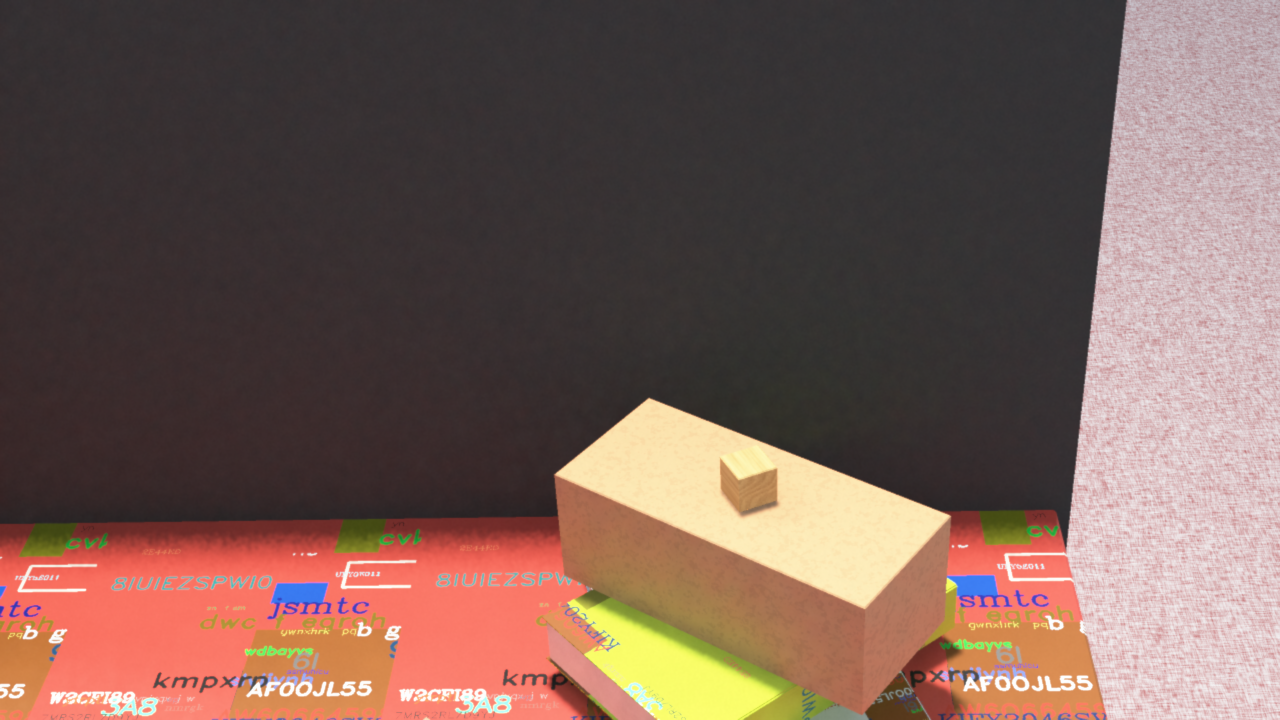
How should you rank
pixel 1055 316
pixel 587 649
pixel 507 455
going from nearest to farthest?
pixel 587 649
pixel 1055 316
pixel 507 455

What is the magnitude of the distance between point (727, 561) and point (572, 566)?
0.14 m

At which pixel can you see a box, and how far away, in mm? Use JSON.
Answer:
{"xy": [762, 570], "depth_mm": 1015}

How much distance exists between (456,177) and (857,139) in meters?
0.25

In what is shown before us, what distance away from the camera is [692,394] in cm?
120.5

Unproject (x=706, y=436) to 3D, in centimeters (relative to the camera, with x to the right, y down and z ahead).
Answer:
(4.2, 4.8, 111.7)

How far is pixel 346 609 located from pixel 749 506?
31.1 cm

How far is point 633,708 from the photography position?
41.52 inches

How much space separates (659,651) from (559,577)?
15.5cm

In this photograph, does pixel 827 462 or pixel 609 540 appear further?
pixel 827 462

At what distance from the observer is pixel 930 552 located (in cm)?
103.2

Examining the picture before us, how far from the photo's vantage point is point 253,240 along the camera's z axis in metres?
1.15

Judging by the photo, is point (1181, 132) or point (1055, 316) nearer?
point (1055, 316)

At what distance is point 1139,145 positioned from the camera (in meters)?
3.48

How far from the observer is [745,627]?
1050mm

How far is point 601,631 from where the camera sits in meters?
1.09

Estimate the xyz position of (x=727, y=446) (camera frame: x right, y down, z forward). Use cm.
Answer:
(5.5, 5.4, 110.7)

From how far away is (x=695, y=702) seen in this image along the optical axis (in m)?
1.04
